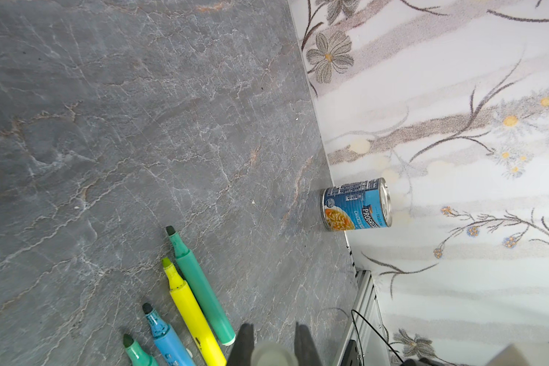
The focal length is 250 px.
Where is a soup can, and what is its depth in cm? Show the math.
Position in the image: (354, 204)
Opposite edges: (354, 183), (357, 228)
Size in the image = √((357 − 354)² + (228 − 183)²) = 45 px
Real size ≈ 7.8 cm
Distance from the camera = focal length × real size ÷ size in the image = 250 × 7.8 ÷ 45 = 43.3 cm
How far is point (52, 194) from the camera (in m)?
0.153
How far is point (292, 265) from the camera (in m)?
0.367
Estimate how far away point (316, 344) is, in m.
0.391
